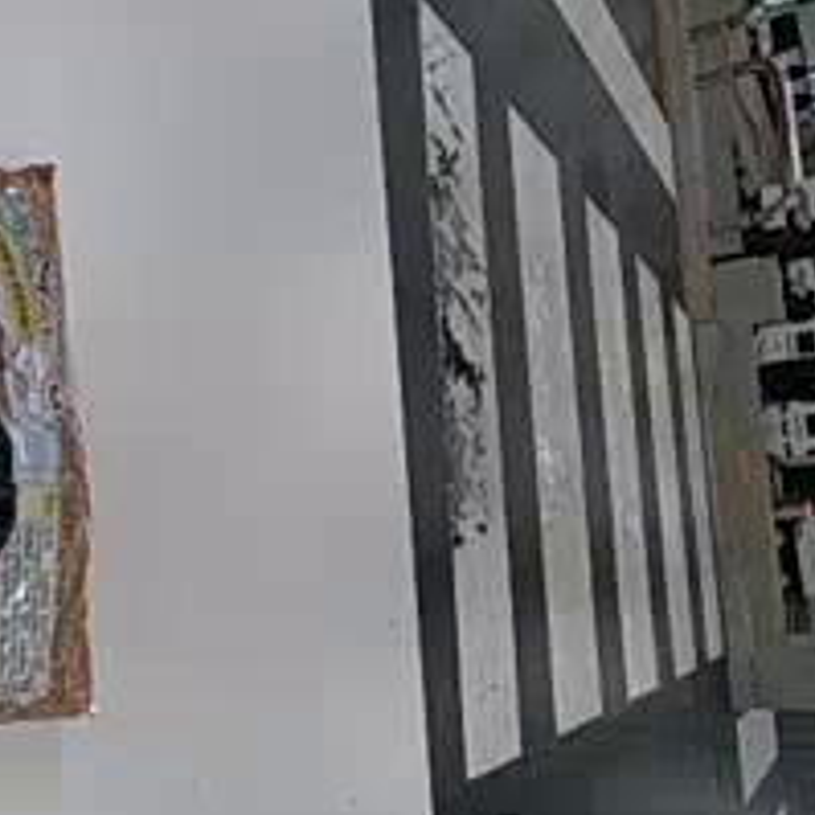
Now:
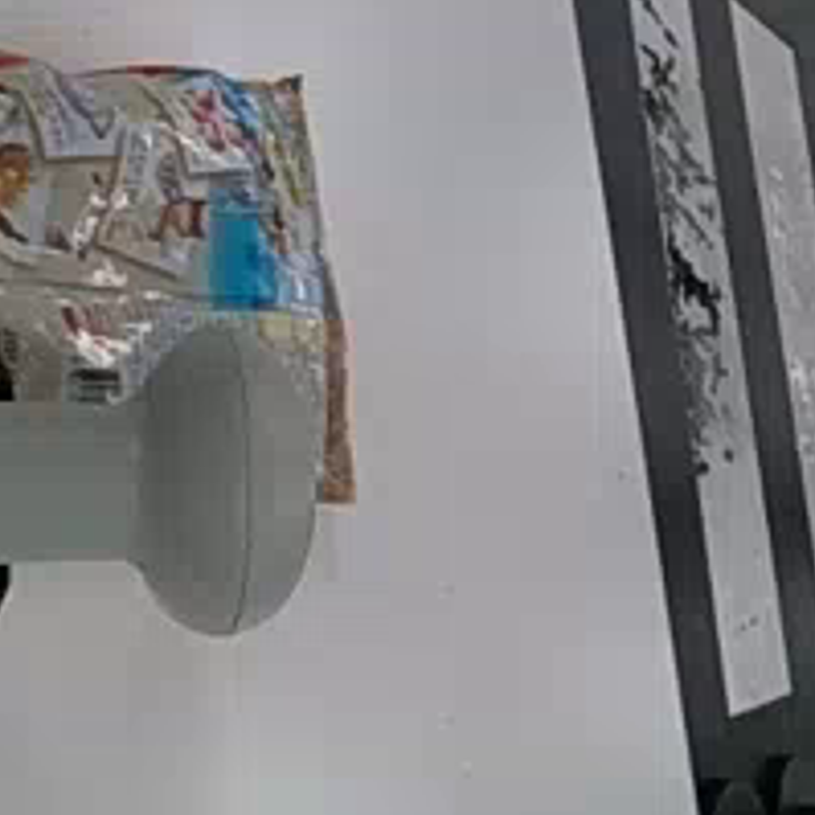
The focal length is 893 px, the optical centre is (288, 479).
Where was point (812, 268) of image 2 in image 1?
[561, 358]
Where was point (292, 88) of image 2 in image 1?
[40, 179]
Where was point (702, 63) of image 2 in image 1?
[482, 162]
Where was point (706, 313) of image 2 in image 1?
[471, 393]
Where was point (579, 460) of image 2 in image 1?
[350, 606]
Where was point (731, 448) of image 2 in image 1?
[484, 521]
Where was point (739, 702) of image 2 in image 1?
[476, 766]
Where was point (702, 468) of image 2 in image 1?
[458, 541]
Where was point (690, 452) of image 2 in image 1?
[448, 525]
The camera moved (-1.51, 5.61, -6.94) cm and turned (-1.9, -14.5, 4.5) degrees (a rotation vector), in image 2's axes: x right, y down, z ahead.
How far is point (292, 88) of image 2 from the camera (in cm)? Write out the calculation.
In image 1: (40, 179)
Lens distortion: small
Without the rotation = (40, 179) rotated by (1.9, 14.5, -4.5) degrees = (247, 169)
Parallax in y = 169 - 88 = 81 px
Pixels from centre = 169 - 479 = -310 px
Depth = (focal length * move down - pixels from centre * move ahead) / parallax = (893 * 5.61 - (-310) * (-6.94)) / 81 = (5009.73 - 2151.4) / 81 = 2858.33 / 81 = 35.3 cm
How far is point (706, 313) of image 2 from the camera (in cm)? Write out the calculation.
In image 1: (471, 393)
Lens distortion: small
Without the rotation = (471, 393) rotated by (1.9, 14.5, -4.5) degrees = (717, 329)
Parallax in y = 329 - 313 = 16 px
Pixels from centre = 329 - 479 = -150 px
Depth = (focal length * move down - pixels from centre * move ahead) / parallax = (893 * 5.61 - (-150) * (-6.94)) / 16 = (5009.73 - 1041) / 16 = 3968.73 / 16 = 248.0 cm
